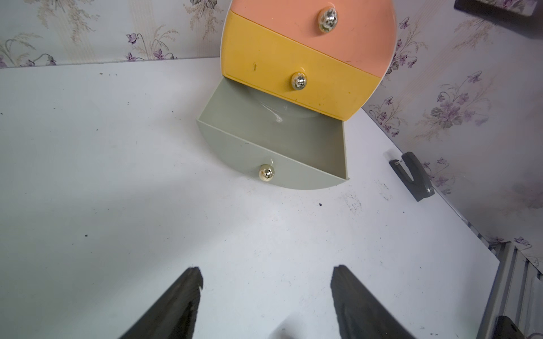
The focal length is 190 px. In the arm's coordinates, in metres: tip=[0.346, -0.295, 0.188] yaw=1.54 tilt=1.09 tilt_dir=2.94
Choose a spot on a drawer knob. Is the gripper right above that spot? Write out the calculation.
Drawer knob: pixel (266, 172)
Where the gripper would land: (223, 292)
Offset right in the picture ≈ 0.035 m
Offset up in the picture ≈ 0.133 m
Picture right, in the arm's axes = (cos(yaw), sin(yaw)) = (cos(1.54), sin(1.54)) = (0.031, 1.000)
Picture up, in the arm's axes = (-sin(yaw), cos(yaw)) = (-1.000, 0.031)
Move = offset right · picture right + offset up · picture up = 0.035 · (0.031, 1.000) + 0.133 · (-1.000, 0.031) = (-0.132, 0.039) m
Goal = tip + move = (0.346, -0.295) + (-0.132, 0.039) = (0.214, -0.256) m
Distance to move = √((-0.132)² + 0.039²) = 0.138 m
Lined up (within 0.02 m)? 0.138 ≥ 0.02, so no
